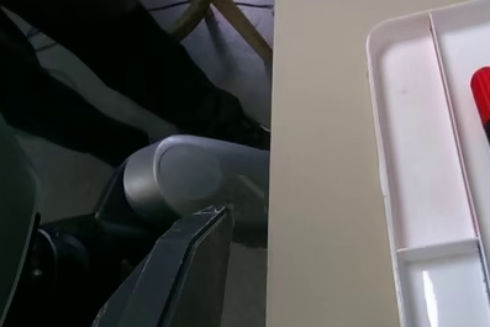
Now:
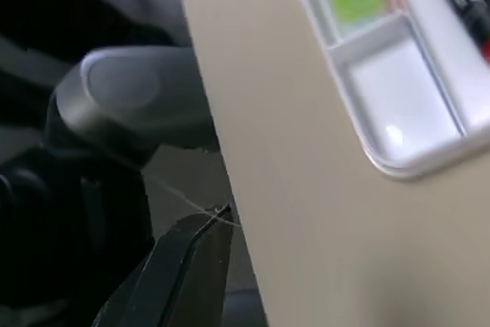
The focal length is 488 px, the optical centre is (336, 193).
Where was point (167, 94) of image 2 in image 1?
[226, 191]
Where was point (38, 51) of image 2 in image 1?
[121, 91]
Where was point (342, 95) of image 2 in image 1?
[397, 296]
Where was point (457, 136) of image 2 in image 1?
out of view
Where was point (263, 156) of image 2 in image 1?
[305, 326]
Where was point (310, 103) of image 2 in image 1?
[364, 288]
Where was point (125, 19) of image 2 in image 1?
[206, 82]
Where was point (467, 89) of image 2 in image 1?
out of view
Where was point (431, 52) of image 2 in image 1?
out of view
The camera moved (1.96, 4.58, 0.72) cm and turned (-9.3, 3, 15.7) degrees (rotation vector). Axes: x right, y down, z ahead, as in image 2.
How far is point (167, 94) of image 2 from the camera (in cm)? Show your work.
Match in image 1: (226, 191)
Lens distortion: small
Corrected for the turn = (226, 191) rotated by (9.3, -3, -15.7) degrees = (191, 146)
Disparity in y = 146 − 94 = 52 px
Pixels from centre = 146 − 193 = -47 px
Depth = (focal length × move down − pixels from centre × move ahead) ÷ disparity = (488 × 4.58 − (-47) × 0.72) ÷ 52 = (2235.04 − (-33.84)) ÷ 52 = 2268.88 ÷ 52 = 43.6 cm
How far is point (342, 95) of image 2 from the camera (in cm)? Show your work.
Match in image 1: (397, 296)
Lens distortion: small
Corrected for the turn = (397, 296) rotated by (9.3, -3, -15.7) degrees = (385, 200)
Disparity in y = 200 − 95 = 105 px
Pixels from centre = 200 − 193 = 7 px
Depth = (focal length × move down − pixels from centre × move ahead) ÷ disparity = (488 × 4.58 − 7 × 0.72) ÷ 105 = (2235.04 − 5.04) ÷ 105 = 2230 ÷ 105 = 21.2 cm
